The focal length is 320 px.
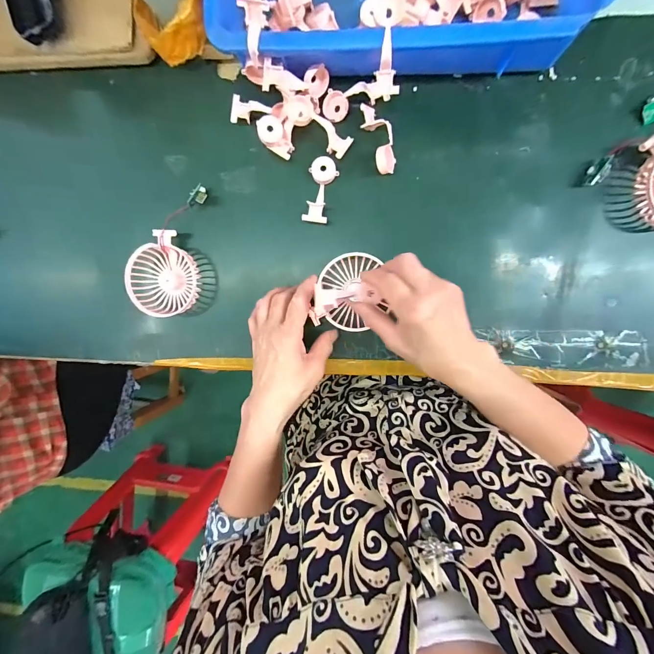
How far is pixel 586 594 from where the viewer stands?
187 mm

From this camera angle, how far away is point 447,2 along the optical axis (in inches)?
12.46

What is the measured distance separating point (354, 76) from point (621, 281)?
38.1 cm

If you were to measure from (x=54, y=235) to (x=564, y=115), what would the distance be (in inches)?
29.57

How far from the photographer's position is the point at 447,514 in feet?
0.731

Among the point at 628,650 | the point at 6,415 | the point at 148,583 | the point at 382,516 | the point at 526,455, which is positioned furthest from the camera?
the point at 148,583

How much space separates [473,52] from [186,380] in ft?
3.874

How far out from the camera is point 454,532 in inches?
8.34

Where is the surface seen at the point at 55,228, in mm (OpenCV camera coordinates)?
(-455, -165, 529)

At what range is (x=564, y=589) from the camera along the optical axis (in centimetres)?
18.6

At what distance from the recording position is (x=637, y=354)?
0.366m

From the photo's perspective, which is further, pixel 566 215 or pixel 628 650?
pixel 566 215

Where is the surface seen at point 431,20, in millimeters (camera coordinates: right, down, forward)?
(103, -304, 313)

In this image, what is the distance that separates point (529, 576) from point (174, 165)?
0.526 metres

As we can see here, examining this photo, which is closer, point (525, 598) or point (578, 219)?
point (525, 598)

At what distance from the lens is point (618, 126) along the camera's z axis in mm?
345

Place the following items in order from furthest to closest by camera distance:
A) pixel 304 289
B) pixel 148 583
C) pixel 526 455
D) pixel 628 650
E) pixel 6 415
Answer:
1. pixel 148 583
2. pixel 6 415
3. pixel 304 289
4. pixel 526 455
5. pixel 628 650

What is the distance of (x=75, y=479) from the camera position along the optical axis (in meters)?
1.219

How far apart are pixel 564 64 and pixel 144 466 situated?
140.3 centimetres

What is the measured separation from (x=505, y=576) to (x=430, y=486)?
0.066m

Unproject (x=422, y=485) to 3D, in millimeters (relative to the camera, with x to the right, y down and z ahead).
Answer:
(75, 125, 249)

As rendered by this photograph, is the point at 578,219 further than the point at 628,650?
Yes

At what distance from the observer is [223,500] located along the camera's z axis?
0.355 m
